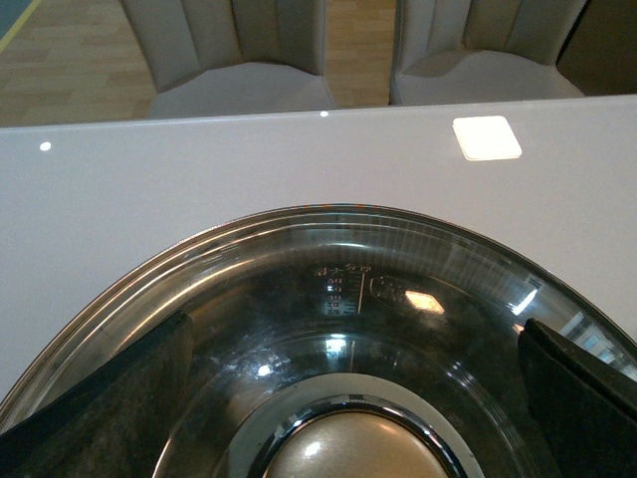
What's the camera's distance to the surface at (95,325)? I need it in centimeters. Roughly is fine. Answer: About 16 cm.
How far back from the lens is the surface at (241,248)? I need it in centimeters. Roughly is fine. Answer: About 18 cm.
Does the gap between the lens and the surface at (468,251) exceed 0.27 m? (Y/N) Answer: N.
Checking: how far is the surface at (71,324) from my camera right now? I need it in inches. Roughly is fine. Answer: About 6 in.
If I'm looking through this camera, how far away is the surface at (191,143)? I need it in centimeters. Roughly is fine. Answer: About 45 cm.
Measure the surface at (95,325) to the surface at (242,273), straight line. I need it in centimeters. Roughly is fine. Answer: About 6 cm.
